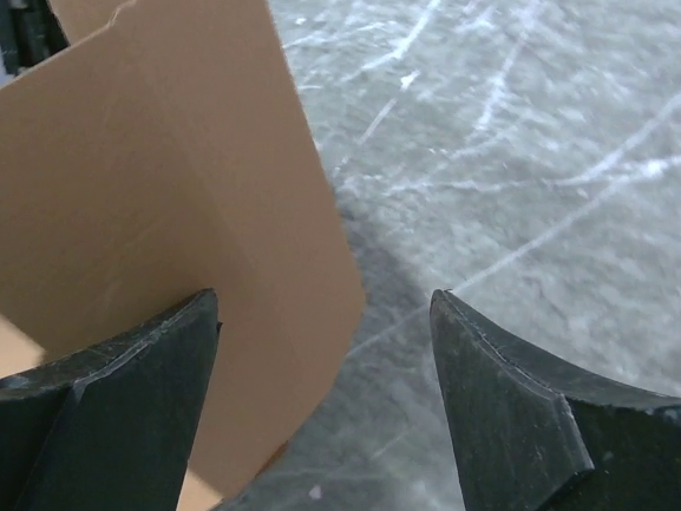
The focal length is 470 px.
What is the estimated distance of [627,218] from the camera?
13.86 inches

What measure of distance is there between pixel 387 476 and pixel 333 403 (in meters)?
0.068

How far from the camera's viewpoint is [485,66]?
0.440 metres

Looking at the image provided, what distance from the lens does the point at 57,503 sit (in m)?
0.071

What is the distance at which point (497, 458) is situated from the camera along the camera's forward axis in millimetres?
87

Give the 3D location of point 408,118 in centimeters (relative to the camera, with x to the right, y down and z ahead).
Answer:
(6.7, -13.4, 44.9)

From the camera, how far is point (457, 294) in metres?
0.375

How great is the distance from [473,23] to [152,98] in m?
0.434

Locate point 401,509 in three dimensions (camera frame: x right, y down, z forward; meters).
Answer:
(0.044, 0.181, 0.334)

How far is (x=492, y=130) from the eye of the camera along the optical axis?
41.4cm

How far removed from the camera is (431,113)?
44.2cm

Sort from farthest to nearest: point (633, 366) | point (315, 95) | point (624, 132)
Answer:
point (315, 95) → point (624, 132) → point (633, 366)

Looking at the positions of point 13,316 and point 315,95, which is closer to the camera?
point 13,316

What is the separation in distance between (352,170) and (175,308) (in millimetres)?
344

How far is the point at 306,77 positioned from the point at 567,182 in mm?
296

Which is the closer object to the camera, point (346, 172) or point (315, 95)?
point (346, 172)

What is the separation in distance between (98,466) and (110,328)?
0.061m

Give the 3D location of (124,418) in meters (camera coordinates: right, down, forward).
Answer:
(-0.041, 0.031, 0.087)

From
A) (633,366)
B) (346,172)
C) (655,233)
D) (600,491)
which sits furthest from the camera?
(346,172)

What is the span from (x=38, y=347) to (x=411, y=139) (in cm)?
37.7

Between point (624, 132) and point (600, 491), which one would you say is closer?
point (600, 491)

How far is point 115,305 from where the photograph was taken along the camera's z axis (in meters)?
0.130

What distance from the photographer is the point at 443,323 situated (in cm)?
13.3
